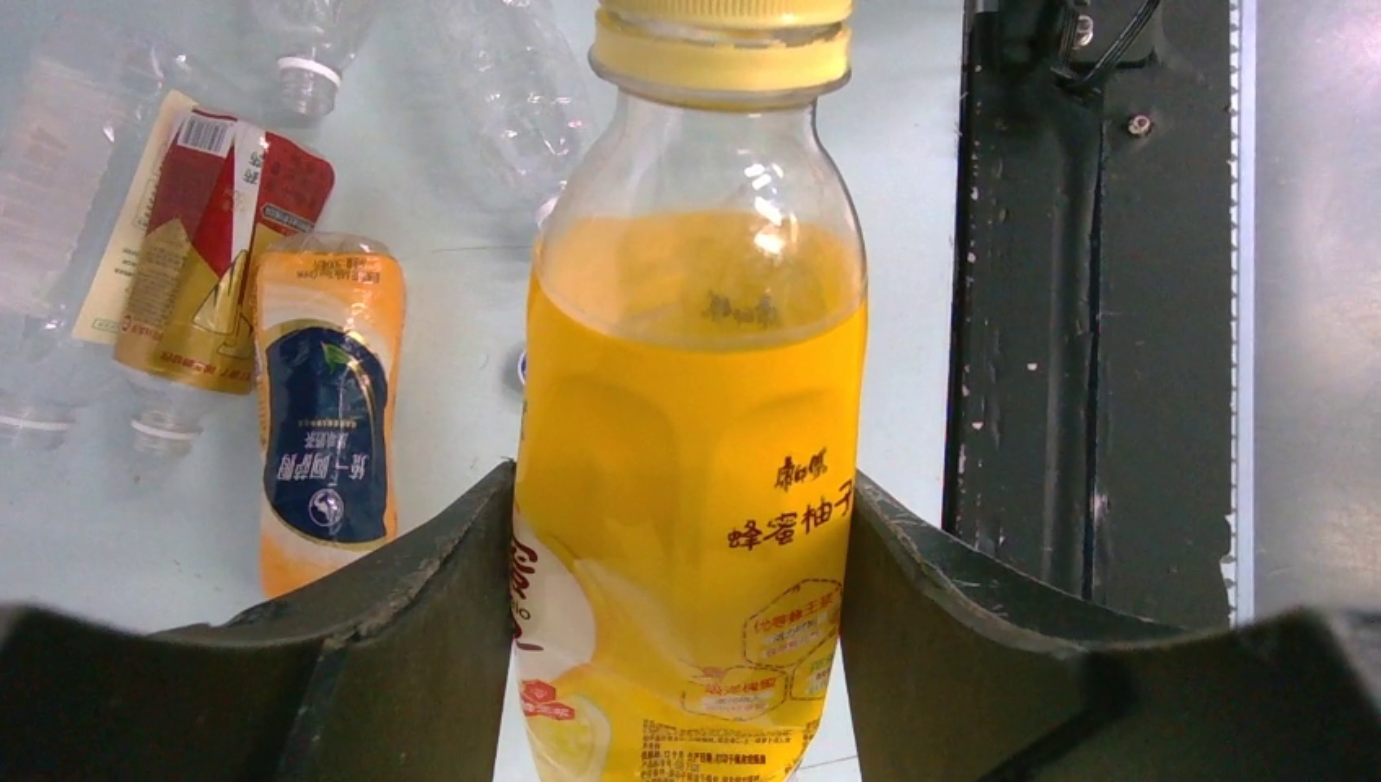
Operator: What depth direction, closer to the camera or farther from it, takes the orange-yellow bottle at column 328, row 285 to the yellow cap at column 735, row 61?
Robot: closer
Operator: Taking the yellow bottle at column 697, row 302 as the fixed target, in which direction, right or left, must the orange-yellow bottle at column 328, row 285 travel within the frame?
Robot: right
Operator: In this wrist-camera image, is the yellow bottle at column 697, row 302 farther from the camera than the dark-blue label or closer to it?
Robot: closer
Operator: Which way, left or right, should the dark-blue label be dragged across the image to reach the yellow cap at column 735, row 61?
Robot: right
